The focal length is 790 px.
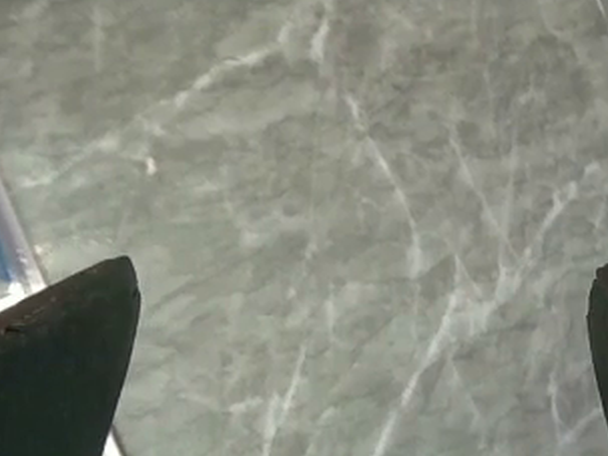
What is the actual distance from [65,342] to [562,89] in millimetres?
291

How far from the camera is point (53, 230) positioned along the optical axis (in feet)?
1.10

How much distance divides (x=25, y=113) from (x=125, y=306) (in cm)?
21.8

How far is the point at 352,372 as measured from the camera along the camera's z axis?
1.104 feet

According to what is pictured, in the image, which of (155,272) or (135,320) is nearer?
(135,320)

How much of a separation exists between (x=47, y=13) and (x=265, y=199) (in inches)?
4.85

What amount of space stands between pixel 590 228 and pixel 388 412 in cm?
12.3

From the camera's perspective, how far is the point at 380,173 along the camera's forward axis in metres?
0.35

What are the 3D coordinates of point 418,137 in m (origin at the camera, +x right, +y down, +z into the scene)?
(0.051, -0.040, 0.348)

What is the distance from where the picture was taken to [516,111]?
1.155 feet

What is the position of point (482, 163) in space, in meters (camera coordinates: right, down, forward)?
(0.081, -0.029, 0.349)

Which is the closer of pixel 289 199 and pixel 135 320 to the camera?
pixel 135 320

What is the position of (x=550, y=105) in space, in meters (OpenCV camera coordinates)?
(0.114, -0.057, 0.353)

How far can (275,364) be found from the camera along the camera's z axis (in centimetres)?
33.5

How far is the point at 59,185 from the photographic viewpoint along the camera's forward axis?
338 mm

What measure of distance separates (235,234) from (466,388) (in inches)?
4.68

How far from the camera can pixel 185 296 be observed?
0.34 metres

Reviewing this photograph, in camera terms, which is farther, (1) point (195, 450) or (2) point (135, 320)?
(1) point (195, 450)

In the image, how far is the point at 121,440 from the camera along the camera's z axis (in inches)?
12.93

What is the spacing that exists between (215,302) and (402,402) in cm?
8.9

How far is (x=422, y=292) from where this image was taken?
13.44 inches
